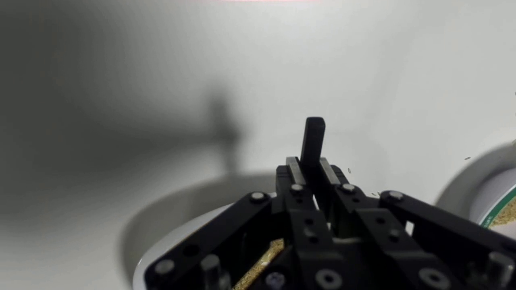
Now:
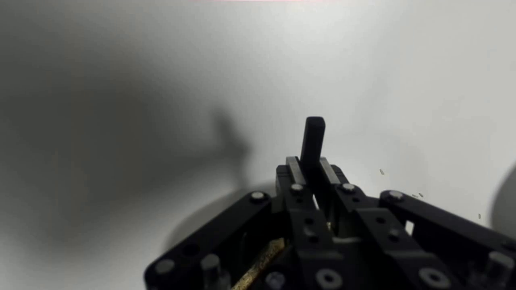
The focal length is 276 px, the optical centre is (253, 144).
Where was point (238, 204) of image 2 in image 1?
on the gripper
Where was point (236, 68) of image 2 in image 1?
[238, 49]
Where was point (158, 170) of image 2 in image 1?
[141, 150]
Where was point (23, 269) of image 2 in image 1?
out of view
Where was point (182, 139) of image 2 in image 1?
[171, 118]
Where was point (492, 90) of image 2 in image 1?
[463, 99]
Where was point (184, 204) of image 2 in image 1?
[165, 185]
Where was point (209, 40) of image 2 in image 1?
[214, 15]
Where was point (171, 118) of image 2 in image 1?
[162, 95]
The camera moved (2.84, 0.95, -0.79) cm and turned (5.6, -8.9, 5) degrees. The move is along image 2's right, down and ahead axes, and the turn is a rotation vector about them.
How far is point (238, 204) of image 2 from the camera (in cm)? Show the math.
Match in image 1: it moves with the camera, so can't triangulate
Depth by eye ≈ 11.5 cm
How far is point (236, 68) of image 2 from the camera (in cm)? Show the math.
Match in image 1: (238, 49)
Lens distortion: small
Without the rotation = (238, 49) rotated by (-5.6, 8.9, -5) degrees = (274, 78)
Disparity in x = 274 - 236 = 38 px
Pixels from centre = 274 - 253 = 21 px
Depth = (focal length · move right - pixels from centre · move ahead) / disparity = (276 · 2.84 - 21 · (-0.79)) / 38 = (783.84 - (-16.59)) / 38 = 800.43 / 38 = 21.1 cm
